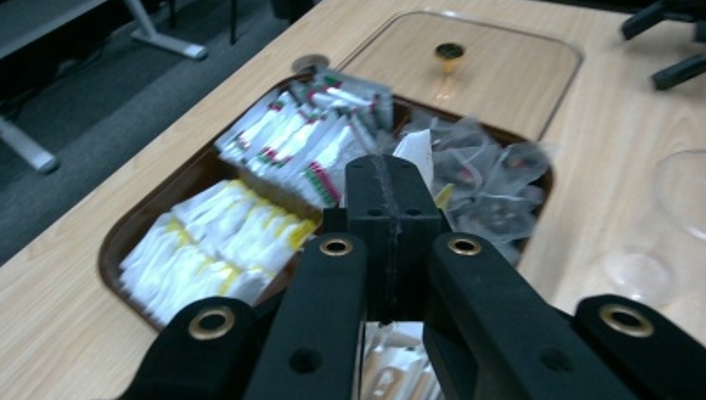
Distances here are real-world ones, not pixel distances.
- Give an estimate of the distance between point (456, 182) and point (119, 67).
- Point (119, 67) lies at a distance from point (456, 182) of about 81.4 inches.
- which is deeper point (696, 327) or point (16, 39)
- Out of point (696, 327) and point (16, 39), the one further from the camera is point (16, 39).
- I need to know which of point (119, 67) and point (456, 182) is farther from the camera.
- Measured from the camera, the farther of point (119, 67) and point (456, 182) is point (119, 67).
